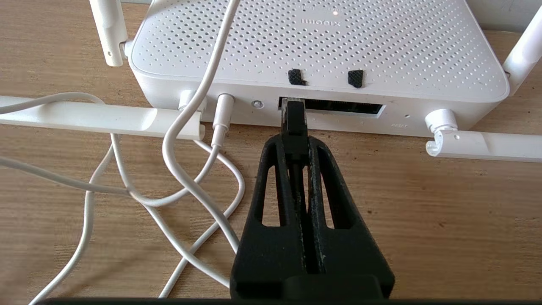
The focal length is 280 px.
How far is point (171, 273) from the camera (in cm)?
12.3
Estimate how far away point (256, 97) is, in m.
0.142
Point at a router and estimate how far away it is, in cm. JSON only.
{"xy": [382, 62], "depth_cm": 14.6}
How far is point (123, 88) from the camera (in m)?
0.172
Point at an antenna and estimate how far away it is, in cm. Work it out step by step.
Location: (108, 15)
Edges: (98, 34), (125, 28)
Size in pixels = sqrt((125 - 98)**2 + (34 - 28)**2) = 28 px
Real size ~ 1.5 cm
Distance from the camera = focal length * real size / size in pixels = 280 * 1.5 / 28 = 15.0 cm
